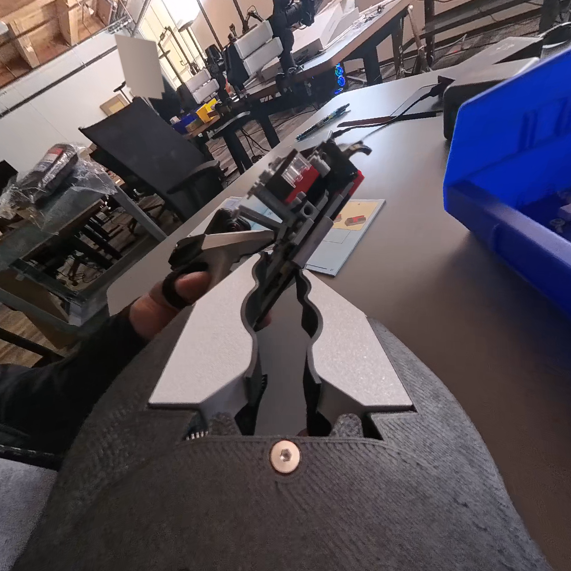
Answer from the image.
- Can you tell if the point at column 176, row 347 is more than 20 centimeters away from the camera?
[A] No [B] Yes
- [A] No
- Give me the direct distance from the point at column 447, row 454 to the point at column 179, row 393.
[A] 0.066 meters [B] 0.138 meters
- [A] 0.066 meters
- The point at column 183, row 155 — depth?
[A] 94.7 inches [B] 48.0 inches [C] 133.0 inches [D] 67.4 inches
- [B] 48.0 inches
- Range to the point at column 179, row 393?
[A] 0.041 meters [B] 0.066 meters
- [B] 0.066 meters
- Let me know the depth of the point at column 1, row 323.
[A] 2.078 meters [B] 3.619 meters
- [B] 3.619 meters
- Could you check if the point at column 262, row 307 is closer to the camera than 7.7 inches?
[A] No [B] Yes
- [B] Yes
